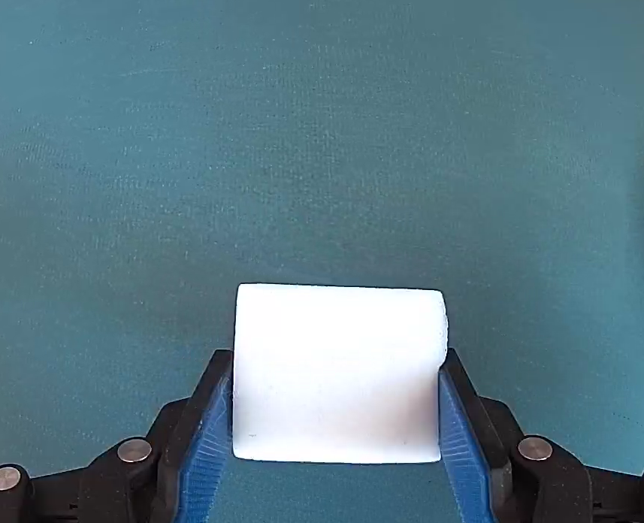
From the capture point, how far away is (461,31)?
24.1 cm

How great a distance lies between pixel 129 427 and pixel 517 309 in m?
0.183

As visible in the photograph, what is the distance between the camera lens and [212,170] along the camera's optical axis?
208 millimetres

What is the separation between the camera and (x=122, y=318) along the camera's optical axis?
0.189m

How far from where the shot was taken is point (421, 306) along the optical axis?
4.36 inches

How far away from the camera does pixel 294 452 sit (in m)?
0.102

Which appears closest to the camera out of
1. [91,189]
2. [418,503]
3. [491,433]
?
[491,433]

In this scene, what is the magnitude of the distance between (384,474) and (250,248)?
0.115 m

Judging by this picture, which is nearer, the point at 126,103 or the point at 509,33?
the point at 126,103

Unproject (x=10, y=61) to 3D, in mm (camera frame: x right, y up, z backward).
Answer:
(-191, 118, -215)

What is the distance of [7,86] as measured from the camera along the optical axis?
0.211 m

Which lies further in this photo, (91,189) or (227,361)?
(91,189)

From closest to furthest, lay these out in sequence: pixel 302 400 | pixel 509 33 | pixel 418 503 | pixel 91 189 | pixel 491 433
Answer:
pixel 491 433, pixel 302 400, pixel 418 503, pixel 91 189, pixel 509 33

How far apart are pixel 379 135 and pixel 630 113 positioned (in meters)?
0.175

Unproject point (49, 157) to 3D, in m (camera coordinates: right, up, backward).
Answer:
(-0.140, 0.051, -0.203)

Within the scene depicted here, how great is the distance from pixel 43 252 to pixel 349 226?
14.7 centimetres

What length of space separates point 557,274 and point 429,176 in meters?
0.082

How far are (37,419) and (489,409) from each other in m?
0.190

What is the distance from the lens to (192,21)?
0.228 m

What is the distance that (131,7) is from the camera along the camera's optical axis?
228 mm

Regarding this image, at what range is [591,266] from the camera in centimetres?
21.2

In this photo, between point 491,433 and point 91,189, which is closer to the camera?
point 491,433

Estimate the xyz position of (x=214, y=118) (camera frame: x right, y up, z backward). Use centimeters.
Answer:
(-5.3, 6.9, -21.5)
